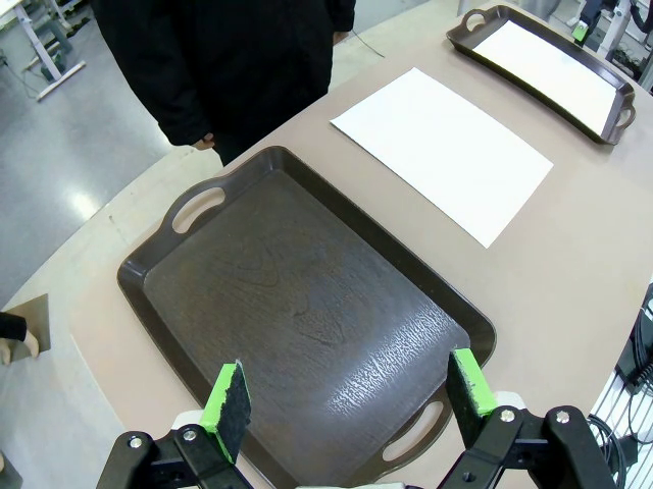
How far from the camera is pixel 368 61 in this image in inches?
71.19

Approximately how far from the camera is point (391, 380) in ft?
1.19

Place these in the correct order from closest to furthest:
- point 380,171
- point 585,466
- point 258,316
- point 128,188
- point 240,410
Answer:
point 585,466, point 240,410, point 258,316, point 380,171, point 128,188

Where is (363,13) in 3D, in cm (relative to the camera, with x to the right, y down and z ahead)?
(19.9, -163.5, 202.3)

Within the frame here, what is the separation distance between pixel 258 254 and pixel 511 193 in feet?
1.14

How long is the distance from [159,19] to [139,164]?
57.29 inches

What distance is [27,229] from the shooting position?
1537 millimetres

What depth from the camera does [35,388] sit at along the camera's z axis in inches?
48.12

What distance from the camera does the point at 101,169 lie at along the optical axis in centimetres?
166.0

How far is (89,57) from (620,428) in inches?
139.75

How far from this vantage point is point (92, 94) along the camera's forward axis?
1.94 m

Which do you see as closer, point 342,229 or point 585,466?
point 585,466

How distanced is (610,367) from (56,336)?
1.88m

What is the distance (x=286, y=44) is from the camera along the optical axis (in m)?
0.57

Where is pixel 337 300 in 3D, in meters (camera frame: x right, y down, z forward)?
(0.004, 0.040, 0.400)

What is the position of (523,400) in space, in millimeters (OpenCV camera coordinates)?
(212, 153, 353)

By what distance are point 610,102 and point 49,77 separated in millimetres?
3484

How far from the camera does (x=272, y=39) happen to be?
0.55m

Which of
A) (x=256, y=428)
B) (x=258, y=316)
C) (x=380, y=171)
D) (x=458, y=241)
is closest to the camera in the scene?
(x=256, y=428)

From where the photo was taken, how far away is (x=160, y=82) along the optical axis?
18.91 inches

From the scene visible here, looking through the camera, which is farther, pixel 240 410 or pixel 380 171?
pixel 380 171

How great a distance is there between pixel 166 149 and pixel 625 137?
6.085 ft

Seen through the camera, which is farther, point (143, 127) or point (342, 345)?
point (143, 127)
